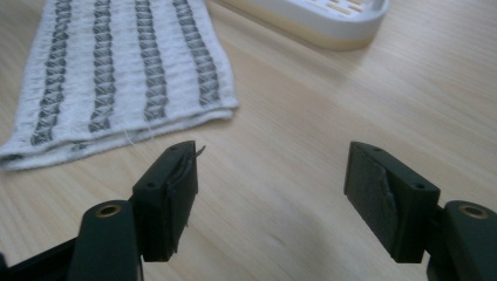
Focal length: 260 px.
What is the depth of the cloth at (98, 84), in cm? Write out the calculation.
True span ≈ 15.2 cm
Edges: (21, 84), (233, 84)
Span in the image = 233 - 21 = 212 px
Depth = focal length · true span / span in the image = 260 · 15.2 / 212 = 18.6 cm
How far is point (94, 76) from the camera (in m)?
0.184
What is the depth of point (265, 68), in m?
0.188
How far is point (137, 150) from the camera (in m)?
0.153
